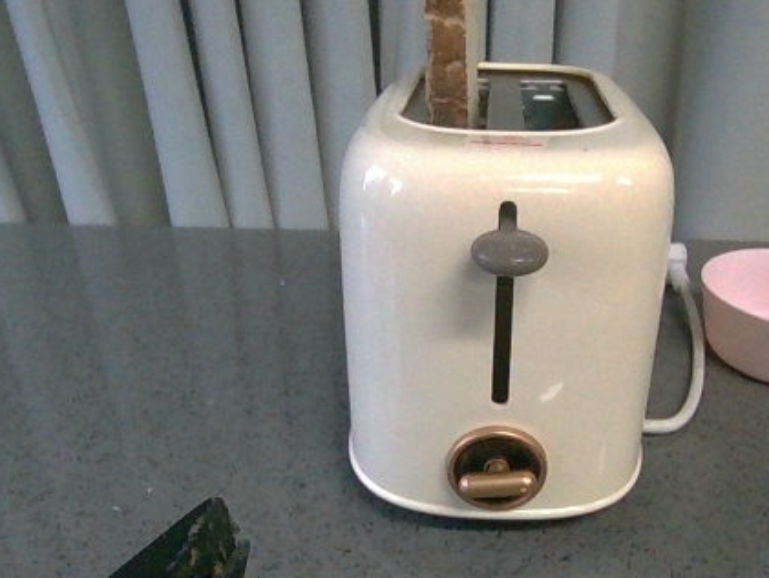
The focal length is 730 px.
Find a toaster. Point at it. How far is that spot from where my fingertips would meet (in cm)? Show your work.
Where the fingertips would meet: pixel (526, 508), depth ~ 10.2 cm
Toaster: pixel (505, 242), depth ~ 22.6 cm
Forward = object depth - fingertip depth = 22.6 - 10.2 = 12.4 cm
Right of the fingertips ~ 0.4 cm
Down from the fingertips ~ -5.6 cm
Distance = sqrt(forward**2 + right**2 + down**2) = sqrt(12.4**2 + 0.4**2 + (-5.6)**2) = 13.6 cm
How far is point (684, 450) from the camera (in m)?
0.370
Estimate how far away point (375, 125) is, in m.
0.279
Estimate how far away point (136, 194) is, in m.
0.654
